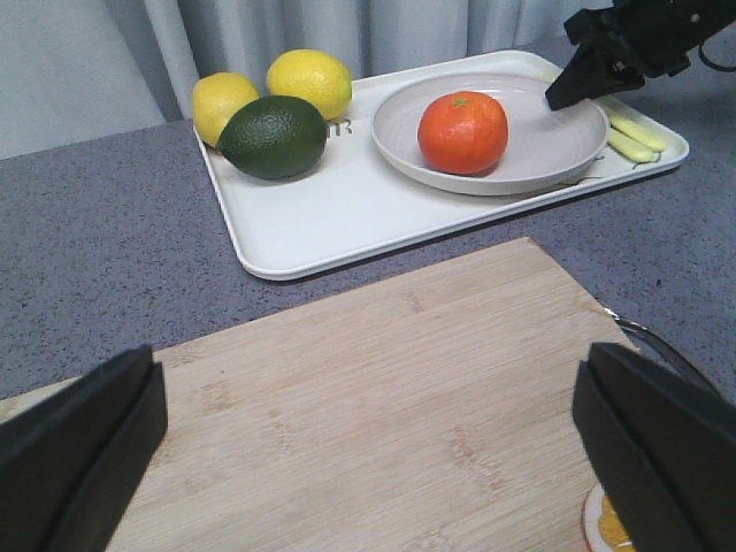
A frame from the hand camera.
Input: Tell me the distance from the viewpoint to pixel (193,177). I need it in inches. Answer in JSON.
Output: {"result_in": 18.9}
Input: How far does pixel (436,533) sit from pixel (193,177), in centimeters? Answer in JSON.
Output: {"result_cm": 35.0}
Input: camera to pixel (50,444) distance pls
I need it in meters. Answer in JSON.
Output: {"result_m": 0.080}
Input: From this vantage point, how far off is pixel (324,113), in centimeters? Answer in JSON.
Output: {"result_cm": 51.6}
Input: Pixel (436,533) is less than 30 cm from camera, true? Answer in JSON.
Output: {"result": true}
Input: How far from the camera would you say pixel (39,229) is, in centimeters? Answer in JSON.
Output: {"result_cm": 43.1}
